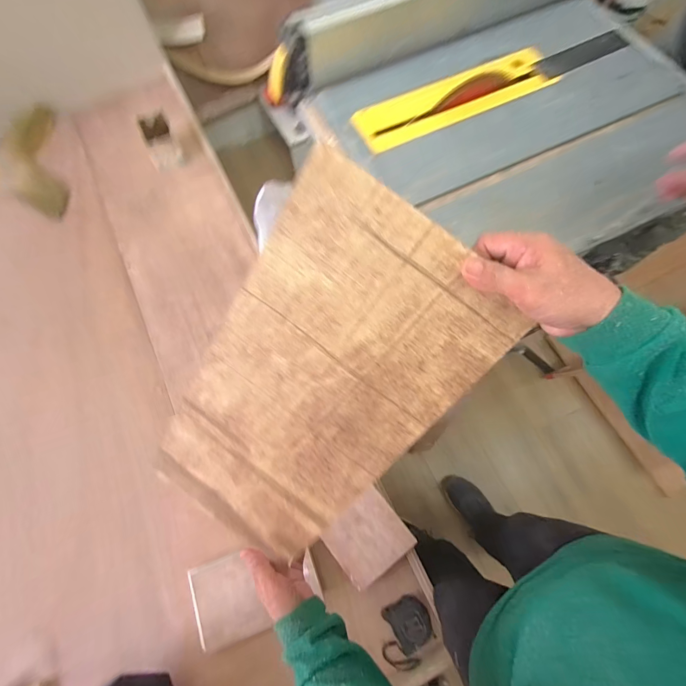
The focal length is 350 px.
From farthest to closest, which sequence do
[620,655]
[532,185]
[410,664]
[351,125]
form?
[410,664] → [351,125] → [532,185] → [620,655]

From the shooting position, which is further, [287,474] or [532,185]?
[532,185]

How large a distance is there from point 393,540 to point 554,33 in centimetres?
105.9

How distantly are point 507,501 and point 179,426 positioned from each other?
1.15m

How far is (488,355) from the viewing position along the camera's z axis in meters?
0.32

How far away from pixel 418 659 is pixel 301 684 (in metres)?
0.44

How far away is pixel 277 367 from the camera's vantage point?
388 mm

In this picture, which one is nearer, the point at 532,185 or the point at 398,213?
the point at 398,213

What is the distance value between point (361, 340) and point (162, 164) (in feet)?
3.79

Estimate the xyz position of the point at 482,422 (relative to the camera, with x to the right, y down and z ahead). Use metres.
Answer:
(0.489, 0.284, 1.210)

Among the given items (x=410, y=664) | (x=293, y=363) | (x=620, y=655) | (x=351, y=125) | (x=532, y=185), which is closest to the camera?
(x=620, y=655)

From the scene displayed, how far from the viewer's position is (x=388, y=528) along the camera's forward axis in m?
0.71

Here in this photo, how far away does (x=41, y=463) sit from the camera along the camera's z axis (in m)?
0.88

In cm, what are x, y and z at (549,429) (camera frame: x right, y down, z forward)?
(74.4, 31.5, 124.5)

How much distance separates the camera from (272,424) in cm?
41.4

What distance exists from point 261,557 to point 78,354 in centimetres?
82.4

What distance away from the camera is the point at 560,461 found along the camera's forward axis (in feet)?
4.04

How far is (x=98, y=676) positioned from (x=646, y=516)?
162.1 centimetres

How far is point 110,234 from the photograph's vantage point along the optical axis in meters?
1.09

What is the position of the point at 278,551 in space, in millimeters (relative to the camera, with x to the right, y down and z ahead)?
(-91, 297, 479)

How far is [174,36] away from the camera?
127.1 centimetres

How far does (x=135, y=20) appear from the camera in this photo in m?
1.51
